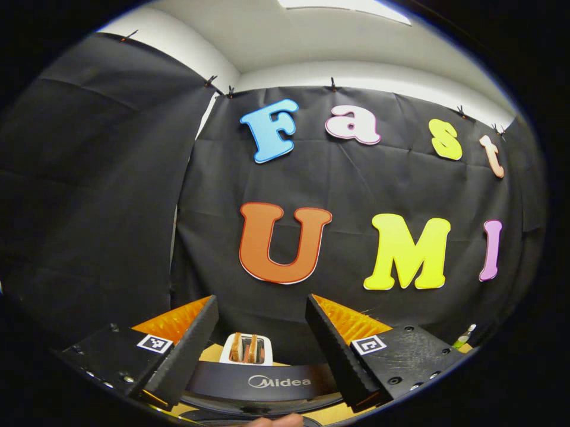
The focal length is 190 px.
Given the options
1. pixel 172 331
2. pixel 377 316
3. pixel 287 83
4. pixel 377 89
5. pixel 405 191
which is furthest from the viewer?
pixel 287 83

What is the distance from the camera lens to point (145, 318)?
1.527 ft

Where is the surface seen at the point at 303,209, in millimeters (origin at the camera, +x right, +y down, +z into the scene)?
(62, -17, 646)

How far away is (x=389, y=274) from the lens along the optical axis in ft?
1.790

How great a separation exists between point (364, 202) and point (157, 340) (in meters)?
0.676

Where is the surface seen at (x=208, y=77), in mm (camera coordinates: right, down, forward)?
(-410, -882, 739)

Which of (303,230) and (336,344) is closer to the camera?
(336,344)

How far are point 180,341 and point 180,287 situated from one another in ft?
2.228

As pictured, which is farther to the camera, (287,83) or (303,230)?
(287,83)

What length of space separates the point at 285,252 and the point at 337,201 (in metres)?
0.264

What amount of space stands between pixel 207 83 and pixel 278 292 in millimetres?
1147

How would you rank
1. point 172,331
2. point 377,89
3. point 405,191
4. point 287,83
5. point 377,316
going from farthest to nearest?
point 287,83 > point 377,89 > point 405,191 > point 377,316 > point 172,331

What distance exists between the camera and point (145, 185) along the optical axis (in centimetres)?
53.3

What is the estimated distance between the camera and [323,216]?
631mm

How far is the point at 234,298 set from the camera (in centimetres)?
57.1

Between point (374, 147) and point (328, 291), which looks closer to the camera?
point (328, 291)

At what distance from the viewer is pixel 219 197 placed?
67.0 cm

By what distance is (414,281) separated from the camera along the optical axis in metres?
0.521

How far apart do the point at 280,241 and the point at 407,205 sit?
1.607 ft

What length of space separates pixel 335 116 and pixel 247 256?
0.755m

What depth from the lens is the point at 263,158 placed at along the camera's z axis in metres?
0.712

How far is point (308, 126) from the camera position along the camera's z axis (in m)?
0.730

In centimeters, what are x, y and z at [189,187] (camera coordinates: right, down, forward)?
(-37.7, -12.1, 68.0)
